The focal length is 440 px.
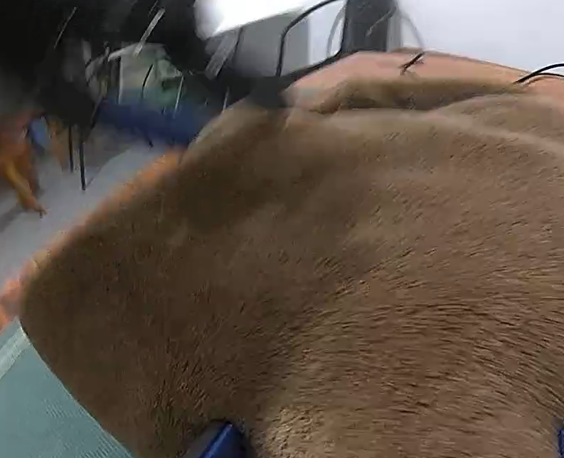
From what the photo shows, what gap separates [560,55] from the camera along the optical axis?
1.571 meters

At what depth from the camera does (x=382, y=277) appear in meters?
0.131

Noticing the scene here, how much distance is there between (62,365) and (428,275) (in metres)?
0.134

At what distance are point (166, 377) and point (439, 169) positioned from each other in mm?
126

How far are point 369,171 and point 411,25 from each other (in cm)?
211.4

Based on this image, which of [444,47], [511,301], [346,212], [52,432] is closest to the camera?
[511,301]

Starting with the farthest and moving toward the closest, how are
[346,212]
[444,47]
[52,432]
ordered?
1. [444,47]
2. [52,432]
3. [346,212]

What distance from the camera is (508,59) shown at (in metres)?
1.718

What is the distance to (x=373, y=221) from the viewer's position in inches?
5.89

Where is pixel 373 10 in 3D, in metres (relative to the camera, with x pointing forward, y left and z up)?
(1.925, -0.376, 1.087)

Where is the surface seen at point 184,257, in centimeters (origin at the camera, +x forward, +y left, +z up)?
(15.8, 3.6, -1.0)

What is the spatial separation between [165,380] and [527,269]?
0.398ft

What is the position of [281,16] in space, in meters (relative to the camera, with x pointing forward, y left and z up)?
(2.216, 0.069, 1.169)

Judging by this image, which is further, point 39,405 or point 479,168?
point 39,405

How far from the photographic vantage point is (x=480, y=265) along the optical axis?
12.5cm

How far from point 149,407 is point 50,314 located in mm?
56

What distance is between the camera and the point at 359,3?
195.1 centimetres

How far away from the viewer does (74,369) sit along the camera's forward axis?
0.465 feet

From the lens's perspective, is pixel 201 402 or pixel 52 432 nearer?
pixel 201 402

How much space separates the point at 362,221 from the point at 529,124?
0.371ft

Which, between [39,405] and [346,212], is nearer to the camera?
[346,212]

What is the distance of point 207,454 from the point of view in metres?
0.095

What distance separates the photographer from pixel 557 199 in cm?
13.9
